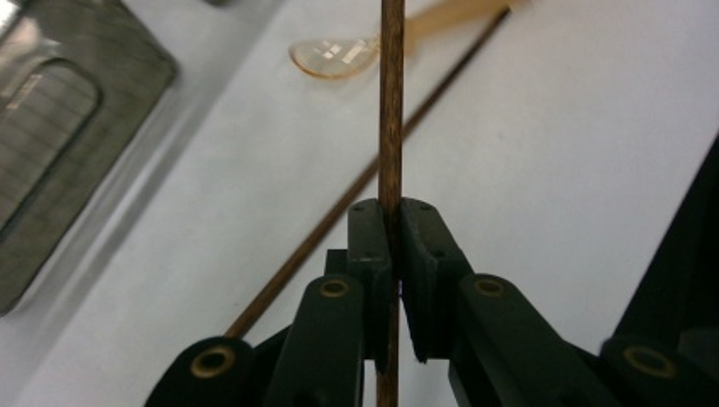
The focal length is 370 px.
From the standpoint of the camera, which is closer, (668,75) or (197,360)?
(197,360)

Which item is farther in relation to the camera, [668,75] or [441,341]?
[668,75]

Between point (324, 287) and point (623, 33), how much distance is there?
209mm

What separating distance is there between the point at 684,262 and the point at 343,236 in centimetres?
16.1

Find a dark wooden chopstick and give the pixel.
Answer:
[390, 102]

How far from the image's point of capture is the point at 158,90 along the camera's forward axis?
181 mm

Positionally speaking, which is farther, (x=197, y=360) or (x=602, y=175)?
(x=602, y=175)

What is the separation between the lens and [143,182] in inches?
7.12

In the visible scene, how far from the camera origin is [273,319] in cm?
17.0

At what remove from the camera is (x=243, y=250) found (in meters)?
0.175

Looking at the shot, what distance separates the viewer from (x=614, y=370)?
0.172ft

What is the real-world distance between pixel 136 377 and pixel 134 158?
104 millimetres

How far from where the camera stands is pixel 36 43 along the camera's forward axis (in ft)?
0.391

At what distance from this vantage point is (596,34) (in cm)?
18.6

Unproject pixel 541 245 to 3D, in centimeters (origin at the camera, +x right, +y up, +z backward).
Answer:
(8.6, -1.9, -17.3)

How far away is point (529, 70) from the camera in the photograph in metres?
0.185

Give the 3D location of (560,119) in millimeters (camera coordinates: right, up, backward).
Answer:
(99, 42, -181)

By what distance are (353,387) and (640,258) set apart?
7.10 inches
